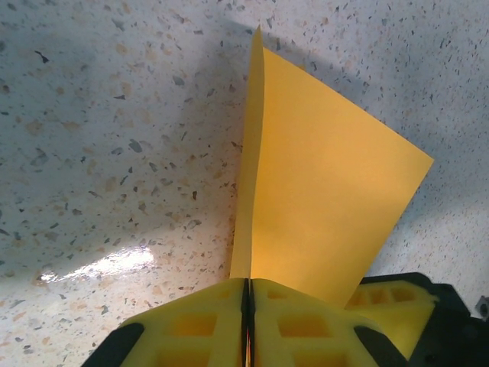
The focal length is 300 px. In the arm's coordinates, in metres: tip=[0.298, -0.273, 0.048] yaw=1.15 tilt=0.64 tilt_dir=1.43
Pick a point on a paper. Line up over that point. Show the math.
Paper: pixel (330, 179)
Going straight down, the gripper lands at: (196, 244)
Error right in the picture ≈ 0.049 m
Error up in the picture ≈ 0.026 m
Picture right, in the arm's axes = (cos(yaw), sin(yaw)) = (cos(1.15), sin(1.15)) = (0.408, 0.913)
Picture up, in the arm's axes = (-sin(yaw), cos(yaw)) = (-0.913, 0.408)
Move = error right * picture right + error up * picture up = 0.049 * (0.408, 0.913) + 0.026 * (-0.913, 0.408) = (-0.004, 0.055) m
Target = tip + move = (0.298, -0.273) + (-0.004, 0.055) = (0.294, -0.218) m
Distance to move = sqrt((-0.004)^2 + 0.055^2) = 0.055 m
Already lined up (within 0.02 m)? 0.055 >= 0.02, so no
